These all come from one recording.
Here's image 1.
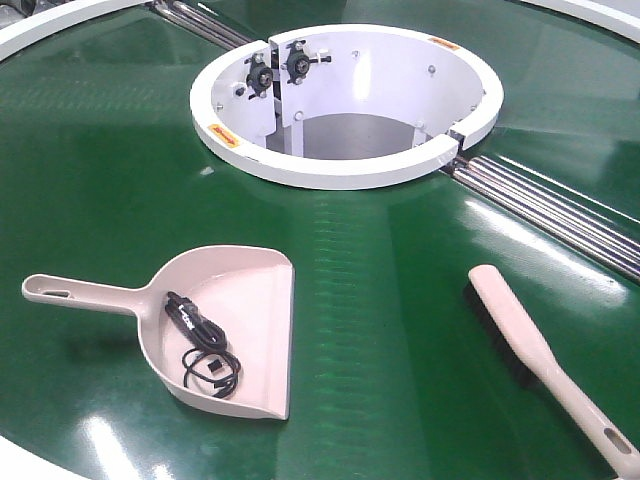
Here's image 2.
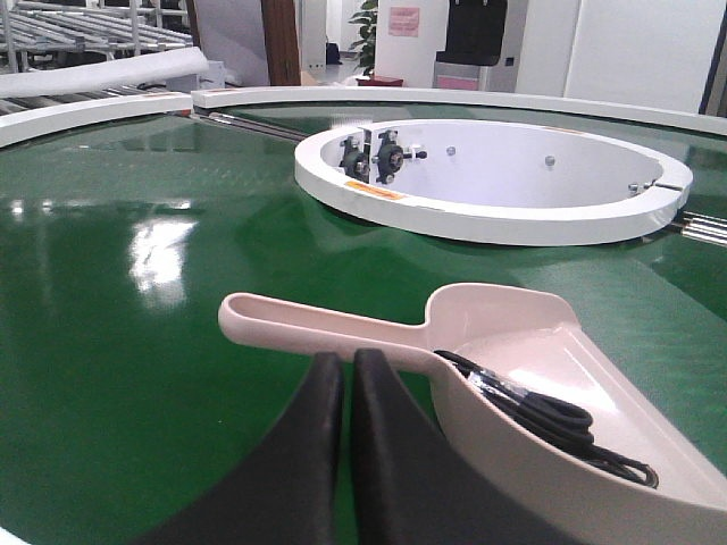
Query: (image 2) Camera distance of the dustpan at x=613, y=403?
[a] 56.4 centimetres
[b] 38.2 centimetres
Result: b
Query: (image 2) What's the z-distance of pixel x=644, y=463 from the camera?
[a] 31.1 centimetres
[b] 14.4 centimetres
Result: a
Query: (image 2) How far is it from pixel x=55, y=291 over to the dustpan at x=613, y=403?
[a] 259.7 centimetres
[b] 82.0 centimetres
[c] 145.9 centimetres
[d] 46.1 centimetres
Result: d
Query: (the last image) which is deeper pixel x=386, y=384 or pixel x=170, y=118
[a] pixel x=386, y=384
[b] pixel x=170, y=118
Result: b
